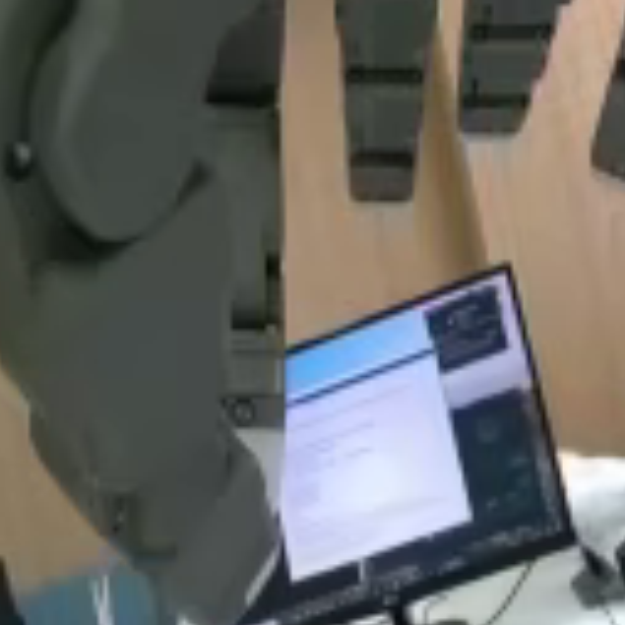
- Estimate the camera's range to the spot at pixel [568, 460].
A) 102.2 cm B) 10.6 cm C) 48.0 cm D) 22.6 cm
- A
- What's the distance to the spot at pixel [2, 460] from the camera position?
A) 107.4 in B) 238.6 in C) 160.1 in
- A
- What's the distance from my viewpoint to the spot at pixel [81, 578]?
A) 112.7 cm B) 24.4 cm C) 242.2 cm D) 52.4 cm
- C
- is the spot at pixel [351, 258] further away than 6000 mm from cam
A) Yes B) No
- B
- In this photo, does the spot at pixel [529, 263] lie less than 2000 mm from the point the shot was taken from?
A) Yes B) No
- B
